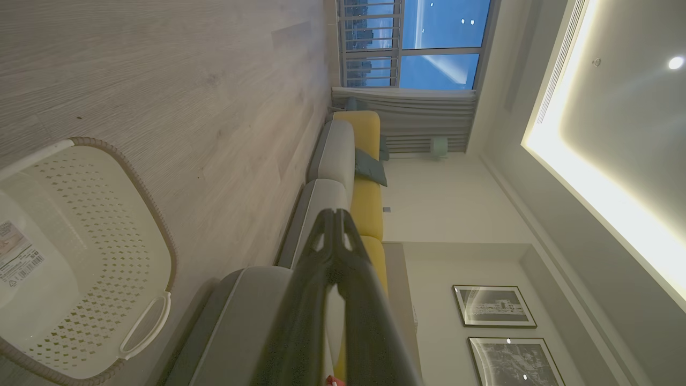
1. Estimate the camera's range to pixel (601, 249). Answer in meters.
2.27 metres
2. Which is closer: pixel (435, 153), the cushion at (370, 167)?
the cushion at (370, 167)
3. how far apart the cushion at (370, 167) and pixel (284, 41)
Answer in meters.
1.82 metres
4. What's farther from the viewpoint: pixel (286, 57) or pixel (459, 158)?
pixel (459, 158)
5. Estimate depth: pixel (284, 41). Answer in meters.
1.65 metres
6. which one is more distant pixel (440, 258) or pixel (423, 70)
pixel (423, 70)
